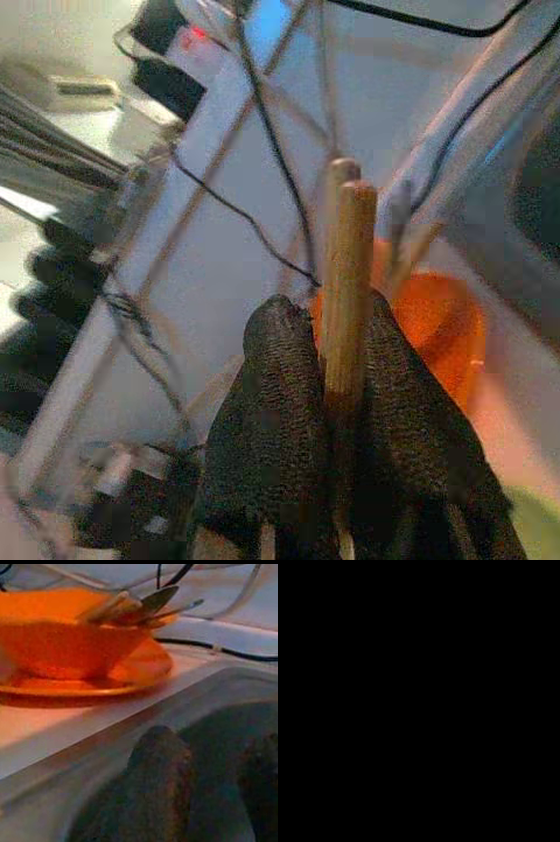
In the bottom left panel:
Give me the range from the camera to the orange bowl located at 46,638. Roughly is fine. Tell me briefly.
Approximately 34 cm.
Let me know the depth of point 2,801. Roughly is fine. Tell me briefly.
Close to 22 cm.
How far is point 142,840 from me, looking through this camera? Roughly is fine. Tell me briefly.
Estimated at 6 cm.
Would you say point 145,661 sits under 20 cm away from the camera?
No.
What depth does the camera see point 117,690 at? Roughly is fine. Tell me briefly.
35 cm, roughly.
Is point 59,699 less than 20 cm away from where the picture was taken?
No.
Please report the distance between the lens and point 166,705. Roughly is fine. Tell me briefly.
Close to 37 cm.
